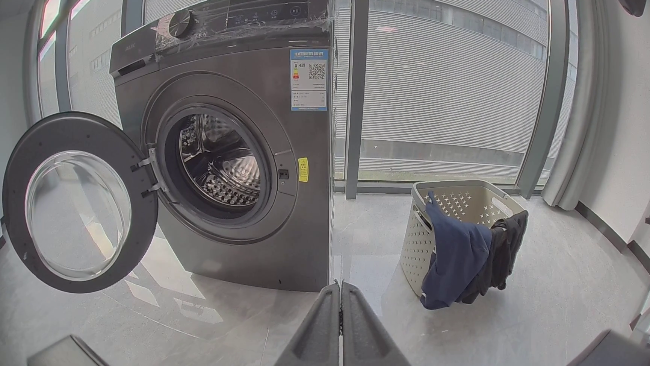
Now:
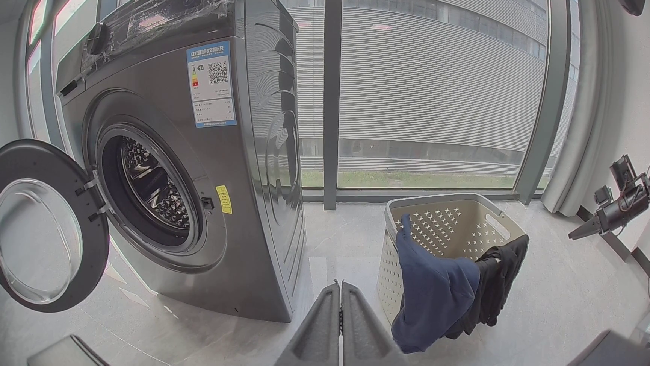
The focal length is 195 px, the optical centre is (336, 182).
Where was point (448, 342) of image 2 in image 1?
[464, 307]
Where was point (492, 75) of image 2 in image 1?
[496, 80]
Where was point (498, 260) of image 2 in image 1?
[504, 229]
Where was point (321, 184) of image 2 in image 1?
[342, 177]
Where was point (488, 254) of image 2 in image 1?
[496, 224]
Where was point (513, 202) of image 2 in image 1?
[515, 196]
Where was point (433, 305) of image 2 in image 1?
[458, 258]
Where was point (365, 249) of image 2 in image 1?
[386, 232]
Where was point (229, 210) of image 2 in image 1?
[304, 178]
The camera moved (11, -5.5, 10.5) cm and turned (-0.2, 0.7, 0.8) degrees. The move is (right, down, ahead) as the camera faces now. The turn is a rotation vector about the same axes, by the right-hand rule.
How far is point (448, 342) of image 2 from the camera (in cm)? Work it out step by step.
Match in image 1: (464, 307)
Lens distortion: too large to triangulate
Depth by eye ≈ 45.0 cm
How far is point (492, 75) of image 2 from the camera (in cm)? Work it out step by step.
Match in image 1: (496, 80)
Lens distortion: too large to triangulate
Depth by eye ≈ 87.2 cm
